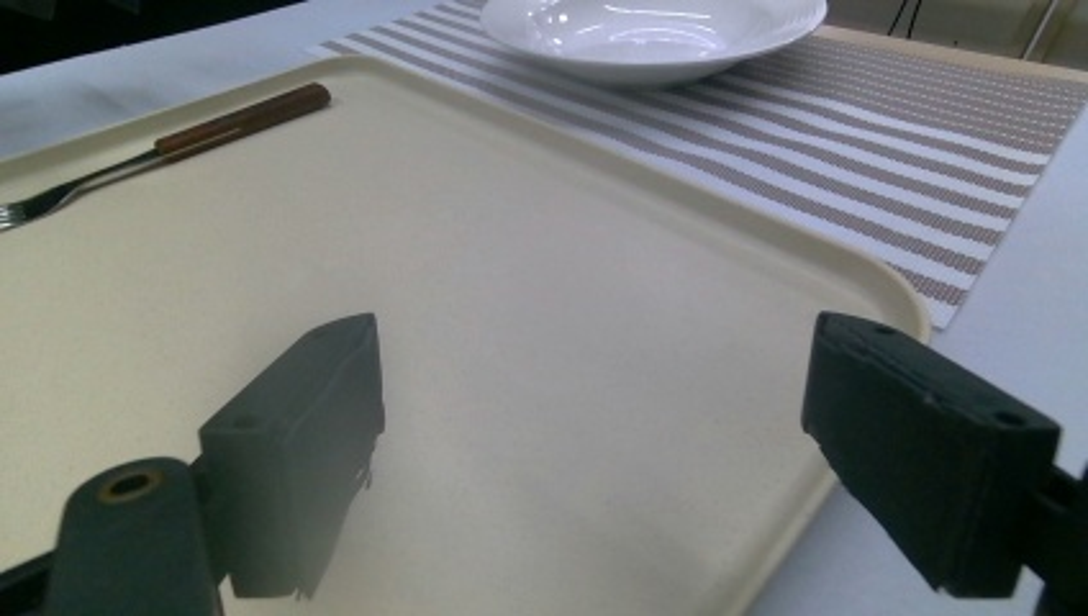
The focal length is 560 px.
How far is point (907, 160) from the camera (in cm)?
26.0
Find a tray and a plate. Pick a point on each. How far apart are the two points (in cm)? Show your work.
Tray: at (601, 478), depth: about 14.8 cm
Plate: at (637, 44), depth: about 37.2 cm
Gap across the image: about 22.6 cm
Depth gap = 37.2 - 14.8 = 22.4 cm
Total distance = sqrt(gap across the image^2 + depth gap^2) = sqrt(22.6^2 + 22.4^2) = 31.8 cm
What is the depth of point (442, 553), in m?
0.136
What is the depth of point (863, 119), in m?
0.293
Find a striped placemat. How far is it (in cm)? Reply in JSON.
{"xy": [886, 147], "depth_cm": 27.1}
